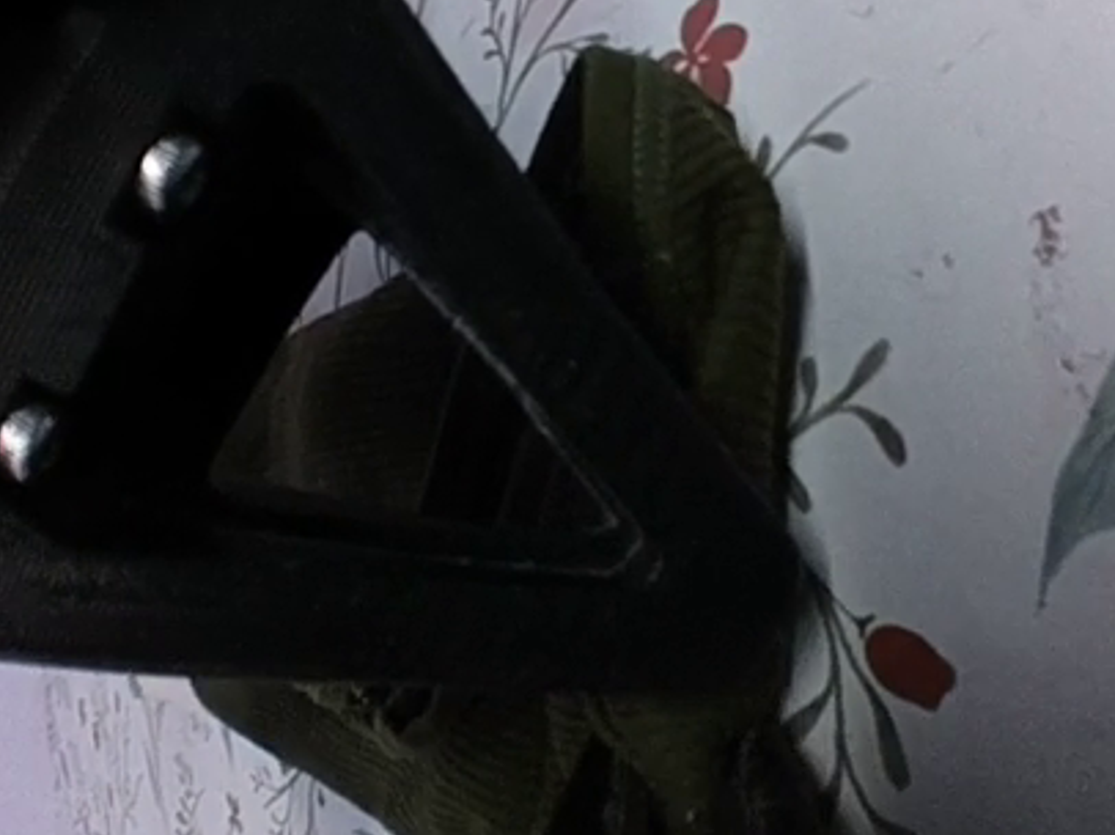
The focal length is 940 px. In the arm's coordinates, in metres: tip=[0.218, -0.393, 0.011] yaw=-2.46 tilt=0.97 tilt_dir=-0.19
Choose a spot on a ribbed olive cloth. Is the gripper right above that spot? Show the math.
Ribbed olive cloth: at (633, 825)
Spot straight below the gripper: (687, 761)
Offset right in the image: about 0.008 m (measured in the arm's xy plane; from this camera angle, the point appears left of the landing spot)
Offset up in the image: about -0.001 m
Image right, in the arm's axes = (cos(yaw), sin(yaw)) = (cos(-2.46), sin(-2.46)) = (-0.777, -0.630)
Image up, in the arm's axes = (-sin(yaw), cos(yaw)) = (0.630, -0.777)
Move = offset right * image right + offset up * image up = 0.008 * (-0.777, -0.630) + (-0.001) * (0.630, -0.777) = (-0.007, -0.004) m
Goal = tip + move = (0.218, -0.393) + (-0.007, -0.004) = (0.211, -0.397) m
Distance to move = sqrt((-0.007)^2 + (-0.004)^2) = 0.008 m
Lined up (within 0.02 m)? 0.008 < 0.02, so yes
